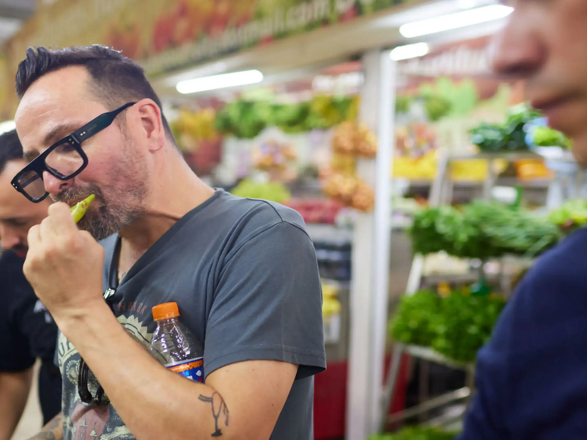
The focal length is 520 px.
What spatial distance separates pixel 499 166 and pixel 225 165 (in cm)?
314

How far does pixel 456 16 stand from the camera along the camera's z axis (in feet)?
7.17

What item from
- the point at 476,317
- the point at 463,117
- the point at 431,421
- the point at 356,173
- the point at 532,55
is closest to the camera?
the point at 532,55

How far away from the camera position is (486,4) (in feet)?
6.72

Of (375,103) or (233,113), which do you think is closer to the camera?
(375,103)

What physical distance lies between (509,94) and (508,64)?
210 inches

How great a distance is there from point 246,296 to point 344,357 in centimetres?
277

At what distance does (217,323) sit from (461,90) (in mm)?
5096

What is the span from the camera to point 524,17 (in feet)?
1.45

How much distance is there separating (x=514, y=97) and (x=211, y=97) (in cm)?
301

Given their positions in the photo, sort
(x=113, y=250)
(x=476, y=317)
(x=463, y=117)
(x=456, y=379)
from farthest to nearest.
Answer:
(x=463, y=117)
(x=456, y=379)
(x=476, y=317)
(x=113, y=250)

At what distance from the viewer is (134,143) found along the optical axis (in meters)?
0.97

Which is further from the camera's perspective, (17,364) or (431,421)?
(431,421)

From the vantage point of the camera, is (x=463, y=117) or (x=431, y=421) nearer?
(x=431, y=421)

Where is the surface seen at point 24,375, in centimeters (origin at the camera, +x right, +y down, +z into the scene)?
(-79, 46, 147)

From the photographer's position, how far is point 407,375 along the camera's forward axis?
399 cm

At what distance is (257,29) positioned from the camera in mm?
3026

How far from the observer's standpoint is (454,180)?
160 inches

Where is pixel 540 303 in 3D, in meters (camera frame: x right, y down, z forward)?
(0.19, 0.06, 0.40)

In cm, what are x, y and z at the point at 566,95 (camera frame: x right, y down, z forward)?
(22, -10, 43)

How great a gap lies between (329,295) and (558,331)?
3001mm

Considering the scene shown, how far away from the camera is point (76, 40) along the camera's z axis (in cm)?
455

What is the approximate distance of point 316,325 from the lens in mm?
924
